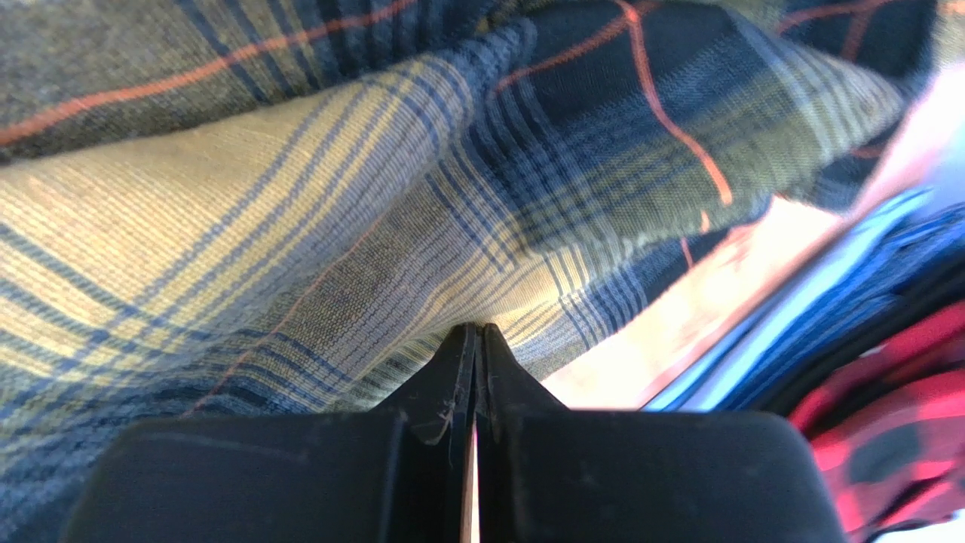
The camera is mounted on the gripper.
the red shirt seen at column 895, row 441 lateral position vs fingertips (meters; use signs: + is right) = +0.203
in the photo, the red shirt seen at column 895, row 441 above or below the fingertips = below
